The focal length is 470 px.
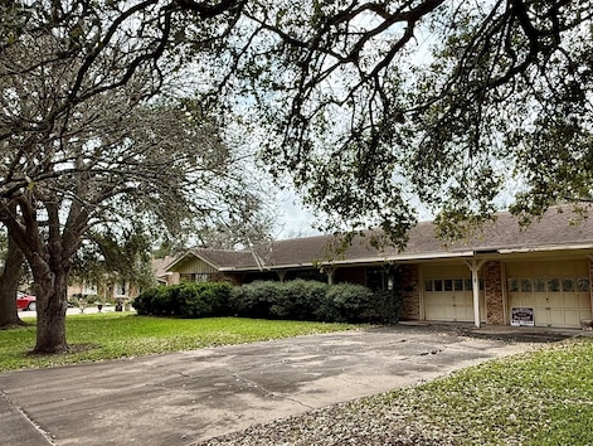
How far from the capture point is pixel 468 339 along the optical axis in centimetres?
1269

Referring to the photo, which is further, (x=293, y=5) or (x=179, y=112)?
(x=179, y=112)

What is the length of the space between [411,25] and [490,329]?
12.3 m

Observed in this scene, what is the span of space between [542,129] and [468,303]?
38.7 ft

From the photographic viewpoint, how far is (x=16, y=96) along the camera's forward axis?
18.6ft

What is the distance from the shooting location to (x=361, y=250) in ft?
64.6

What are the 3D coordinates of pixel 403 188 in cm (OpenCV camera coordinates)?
(153, -49, 659)

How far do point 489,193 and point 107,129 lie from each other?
5.61 m

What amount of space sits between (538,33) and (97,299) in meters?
37.5

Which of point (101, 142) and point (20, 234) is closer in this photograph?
point (101, 142)

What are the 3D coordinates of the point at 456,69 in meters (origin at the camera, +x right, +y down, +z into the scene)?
(2.05, -1.96, 5.86)

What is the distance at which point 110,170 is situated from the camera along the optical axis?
6641mm

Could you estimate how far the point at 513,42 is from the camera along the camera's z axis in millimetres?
6066

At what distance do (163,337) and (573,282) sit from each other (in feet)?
43.3

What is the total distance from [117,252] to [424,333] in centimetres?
1215

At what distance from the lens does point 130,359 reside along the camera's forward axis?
11.0 metres

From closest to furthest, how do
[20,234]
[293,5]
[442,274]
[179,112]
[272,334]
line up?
[293,5]
[179,112]
[20,234]
[272,334]
[442,274]

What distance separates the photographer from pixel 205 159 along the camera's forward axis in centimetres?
838

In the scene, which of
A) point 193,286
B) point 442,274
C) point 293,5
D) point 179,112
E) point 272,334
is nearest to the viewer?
point 293,5

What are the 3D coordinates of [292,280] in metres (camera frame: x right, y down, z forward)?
(-0.14, 2.60, 21.30)

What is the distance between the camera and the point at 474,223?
24.6 feet

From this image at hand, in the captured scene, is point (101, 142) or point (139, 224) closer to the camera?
point (101, 142)

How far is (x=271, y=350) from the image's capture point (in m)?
11.6
